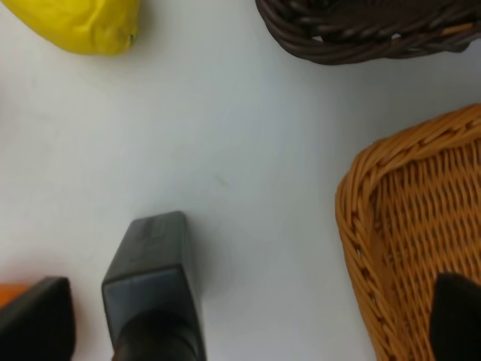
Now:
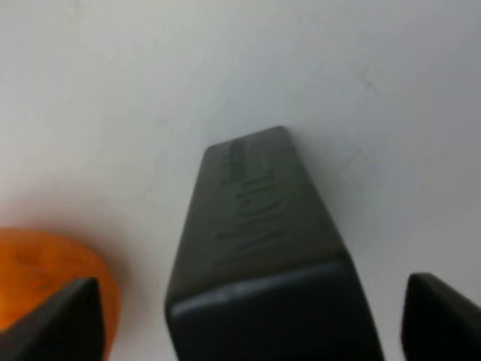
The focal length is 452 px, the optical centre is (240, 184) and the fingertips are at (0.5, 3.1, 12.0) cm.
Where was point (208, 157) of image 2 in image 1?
[131, 227]
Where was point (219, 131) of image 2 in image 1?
[139, 212]
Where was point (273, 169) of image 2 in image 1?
[166, 233]
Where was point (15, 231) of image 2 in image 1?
[7, 284]
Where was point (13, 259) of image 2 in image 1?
[7, 296]
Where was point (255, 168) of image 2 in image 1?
[156, 232]
